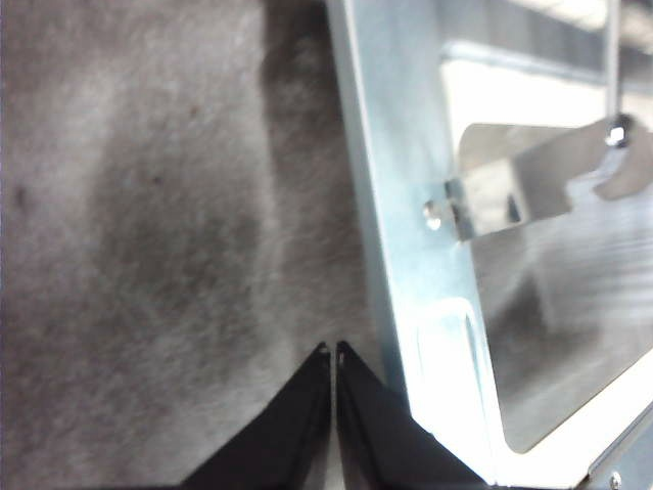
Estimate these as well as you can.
1. I need to know which is nearer the camera, the spot at [472, 302] or the spot at [33, 410].
The spot at [33, 410].
2. How much distance separates the camera from the spot at [420, 42] (millimeters)?
Roughly 146 millimeters.
3. how far away is the spot at [478, 384] from the camera in this shot
Measure in millimeters.
Roughly 137 millimeters.
